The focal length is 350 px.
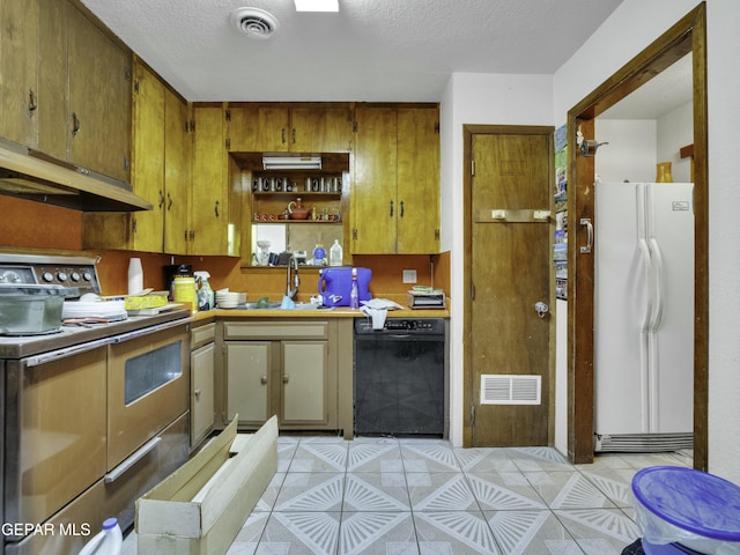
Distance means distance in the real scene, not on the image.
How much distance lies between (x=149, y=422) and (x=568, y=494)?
7.14ft

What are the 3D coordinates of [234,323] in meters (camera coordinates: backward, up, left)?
(-2.44, -0.32, 0.96)

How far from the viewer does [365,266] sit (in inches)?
122

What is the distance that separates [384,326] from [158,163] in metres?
1.94

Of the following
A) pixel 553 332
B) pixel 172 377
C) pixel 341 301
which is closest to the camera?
pixel 172 377

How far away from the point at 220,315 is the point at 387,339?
1.19 meters

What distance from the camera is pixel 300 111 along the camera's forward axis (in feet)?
9.12

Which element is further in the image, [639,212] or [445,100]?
[445,100]

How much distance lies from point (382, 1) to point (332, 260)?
1887mm

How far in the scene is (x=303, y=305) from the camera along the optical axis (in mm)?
2871

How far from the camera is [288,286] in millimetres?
3031

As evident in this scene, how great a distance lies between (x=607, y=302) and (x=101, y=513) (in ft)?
9.13

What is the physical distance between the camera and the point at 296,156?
2.90m

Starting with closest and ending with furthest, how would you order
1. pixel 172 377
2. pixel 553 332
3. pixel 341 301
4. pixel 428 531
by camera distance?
1. pixel 428 531
2. pixel 172 377
3. pixel 553 332
4. pixel 341 301

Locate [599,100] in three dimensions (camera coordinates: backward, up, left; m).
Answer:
(-1.93, 0.99, -1.29)

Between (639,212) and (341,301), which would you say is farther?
(341,301)

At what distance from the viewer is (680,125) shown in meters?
2.78

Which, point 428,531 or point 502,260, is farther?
point 502,260

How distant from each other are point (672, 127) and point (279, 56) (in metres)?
3.14

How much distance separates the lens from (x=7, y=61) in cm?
140

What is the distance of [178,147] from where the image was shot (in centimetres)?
266

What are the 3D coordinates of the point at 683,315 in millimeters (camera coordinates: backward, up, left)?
(-2197, -239, -1997)

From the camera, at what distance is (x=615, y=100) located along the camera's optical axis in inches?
75.7
